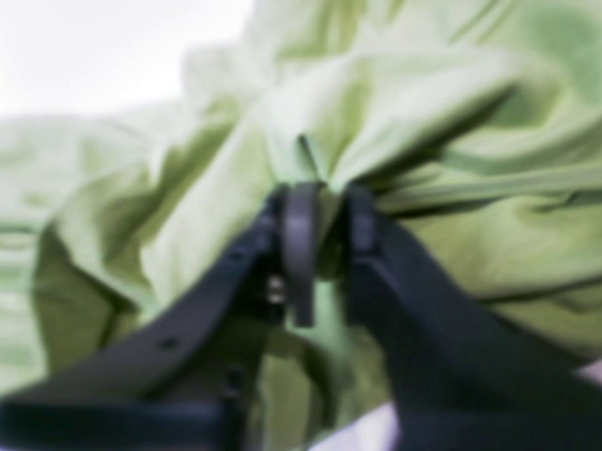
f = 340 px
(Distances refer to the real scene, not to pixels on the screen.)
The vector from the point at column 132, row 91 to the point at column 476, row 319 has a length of 7.4 in.
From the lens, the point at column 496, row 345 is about 2.1 in away.
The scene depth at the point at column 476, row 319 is 2.3 in.
